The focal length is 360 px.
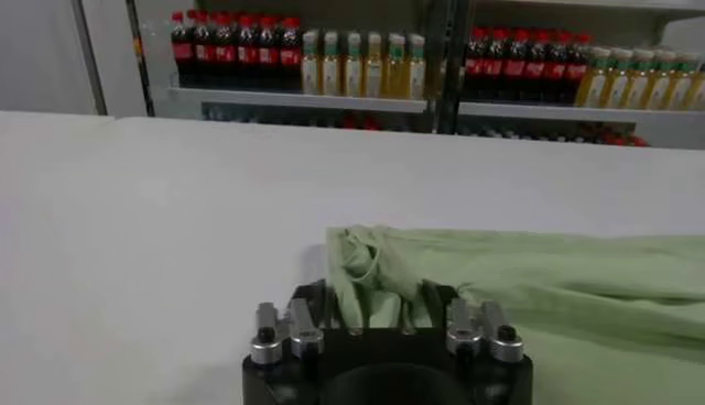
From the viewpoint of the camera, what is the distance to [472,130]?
1.483m

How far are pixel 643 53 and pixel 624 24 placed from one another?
0.348 m

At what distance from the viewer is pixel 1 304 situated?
23.6 cm

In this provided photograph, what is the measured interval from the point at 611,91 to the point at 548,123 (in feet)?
0.936

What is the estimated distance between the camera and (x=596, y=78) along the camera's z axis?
123.4 centimetres

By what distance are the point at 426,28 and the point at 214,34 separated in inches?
28.72

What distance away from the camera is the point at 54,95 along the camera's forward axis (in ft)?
6.164

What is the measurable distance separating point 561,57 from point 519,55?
0.470 ft

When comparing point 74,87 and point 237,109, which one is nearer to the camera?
point 237,109

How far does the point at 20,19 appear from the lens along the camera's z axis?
1.727m

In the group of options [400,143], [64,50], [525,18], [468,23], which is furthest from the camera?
[64,50]

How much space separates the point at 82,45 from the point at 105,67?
0.126 m

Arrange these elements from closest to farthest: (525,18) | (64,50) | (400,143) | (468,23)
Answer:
(400,143) → (468,23) → (525,18) → (64,50)

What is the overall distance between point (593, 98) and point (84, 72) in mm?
2299

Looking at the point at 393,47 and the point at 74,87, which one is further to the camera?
the point at 74,87

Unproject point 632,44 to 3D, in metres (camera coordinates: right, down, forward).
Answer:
(1.172, -0.685, 1.506)

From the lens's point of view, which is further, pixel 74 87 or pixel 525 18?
pixel 74 87

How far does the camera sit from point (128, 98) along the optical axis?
1860 mm

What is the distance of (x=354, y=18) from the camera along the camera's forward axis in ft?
4.658

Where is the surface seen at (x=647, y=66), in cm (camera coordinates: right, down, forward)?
(99.8, -48.0, 122.0)

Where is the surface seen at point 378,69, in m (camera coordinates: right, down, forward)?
(0.087, -0.471, 1.234)

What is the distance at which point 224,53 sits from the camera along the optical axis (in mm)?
1211

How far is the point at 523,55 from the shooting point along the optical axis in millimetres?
1222
